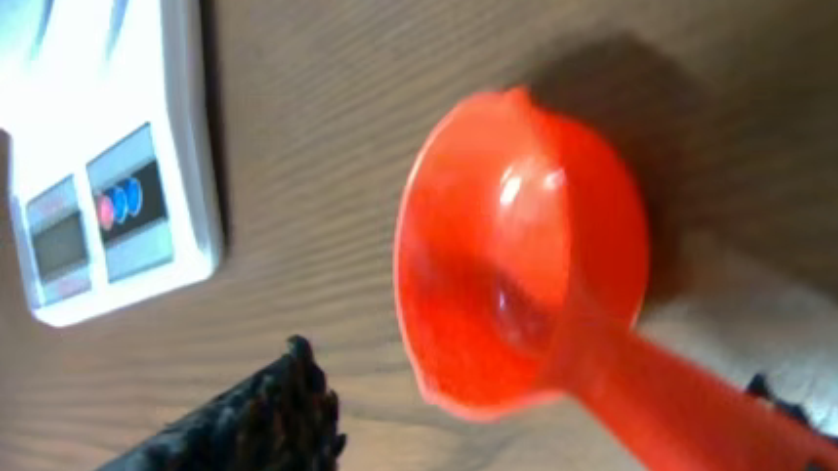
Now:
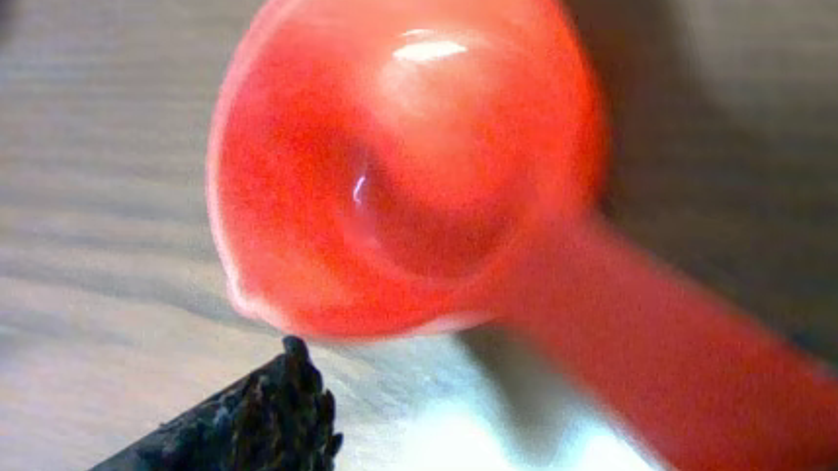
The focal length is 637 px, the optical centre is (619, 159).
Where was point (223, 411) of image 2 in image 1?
on the gripper
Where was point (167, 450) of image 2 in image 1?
on the gripper
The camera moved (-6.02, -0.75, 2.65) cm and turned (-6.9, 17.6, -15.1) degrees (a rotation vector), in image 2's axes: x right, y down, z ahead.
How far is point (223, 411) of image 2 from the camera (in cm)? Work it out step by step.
Same point in image 1: it moves with the camera, so can't triangulate
Depth by eye ~ 7.8 cm
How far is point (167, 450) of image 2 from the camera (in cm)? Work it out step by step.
Same point in image 1: it moves with the camera, so can't triangulate
Depth by eye ~ 7.0 cm
